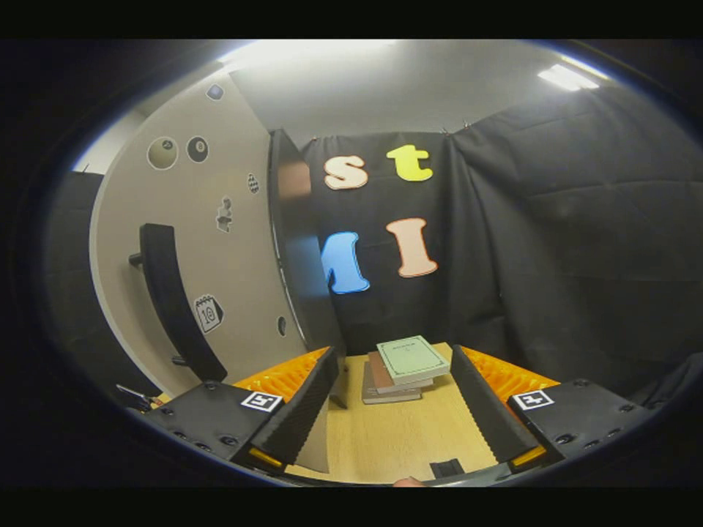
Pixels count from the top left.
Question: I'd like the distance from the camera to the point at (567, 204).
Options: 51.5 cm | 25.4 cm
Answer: 51.5 cm

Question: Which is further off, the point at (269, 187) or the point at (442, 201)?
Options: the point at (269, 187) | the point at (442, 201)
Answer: the point at (442, 201)

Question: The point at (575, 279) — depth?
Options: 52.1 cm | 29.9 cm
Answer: 52.1 cm

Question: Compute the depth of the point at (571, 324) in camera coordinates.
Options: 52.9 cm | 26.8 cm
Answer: 52.9 cm

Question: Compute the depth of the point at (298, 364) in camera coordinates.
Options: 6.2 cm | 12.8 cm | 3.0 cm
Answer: 12.8 cm

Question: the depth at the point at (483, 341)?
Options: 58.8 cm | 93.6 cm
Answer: 93.6 cm

